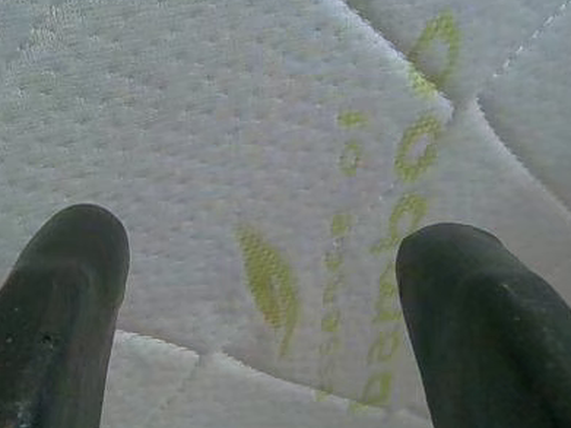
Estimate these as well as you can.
hey which is further back, the spot at pixel (225, 104) or the spot at pixel (396, 402)
Reply in plain English. The spot at pixel (396, 402) is further.
Which is closer to the camera if you compare the spot at pixel (281, 279) and the spot at pixel (270, 148)? Reply in plain English. The spot at pixel (270, 148), by the look of it.
What's the depth to the spot at pixel (349, 322)? Report lengths in cm. Reply in plain English. About 21.3 cm from the camera.
Find the depth of the spot at pixel (511, 373). Report lengths in cm. Reply in plain English. Maybe 6.8 cm.
Measure the straight-line distance from the spot at pixel (281, 279) to the spot at pixel (225, 104). Report lengths in cm. Reply in plain English. approx 6.5 cm
